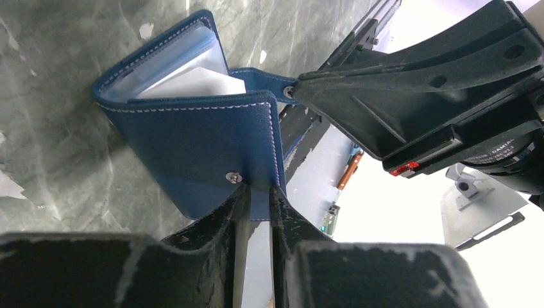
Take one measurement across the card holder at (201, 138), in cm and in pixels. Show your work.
Physical size: about 9.6 cm
Opposite edges: (151, 173), (277, 75)
Size in pixels = sqrt((277 - 151)^2 + (173 - 75)^2) = 160 px
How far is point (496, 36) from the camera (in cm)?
14.3
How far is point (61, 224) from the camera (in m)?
0.130
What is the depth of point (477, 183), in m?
0.744
